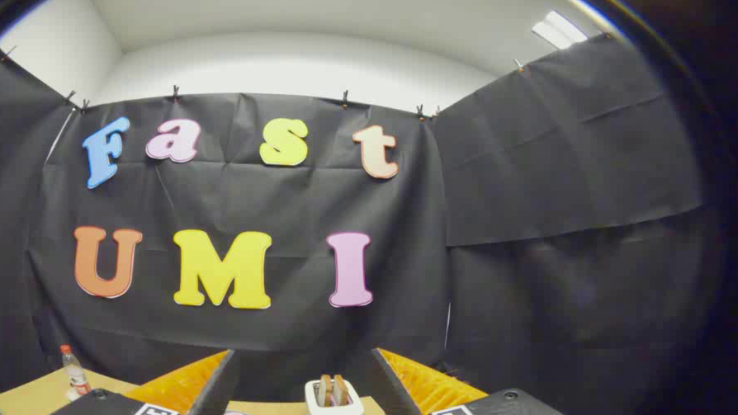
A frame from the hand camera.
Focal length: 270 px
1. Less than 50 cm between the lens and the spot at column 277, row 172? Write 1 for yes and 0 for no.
0
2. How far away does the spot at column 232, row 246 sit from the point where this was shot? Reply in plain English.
Along the camera's viewing axis, the spot at column 232, row 246 is 79.8 cm out.
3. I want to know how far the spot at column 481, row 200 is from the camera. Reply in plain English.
The spot at column 481, row 200 sits 98.8 cm from the camera.
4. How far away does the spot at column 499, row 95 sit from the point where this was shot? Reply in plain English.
The spot at column 499, row 95 appears at a camera distance of 90.1 cm.
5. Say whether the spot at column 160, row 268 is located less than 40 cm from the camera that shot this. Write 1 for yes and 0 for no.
0
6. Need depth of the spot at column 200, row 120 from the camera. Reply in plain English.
The image puts the spot at column 200, row 120 at a depth of 89.7 cm.
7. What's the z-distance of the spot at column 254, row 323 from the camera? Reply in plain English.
Looking through the camera, the spot at column 254, row 323 is about 74.1 cm away.
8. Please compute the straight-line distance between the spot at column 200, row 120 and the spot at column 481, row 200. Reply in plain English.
As the crow flies, the spot at column 200, row 120 to the spot at column 481, row 200 is 119.9 cm.
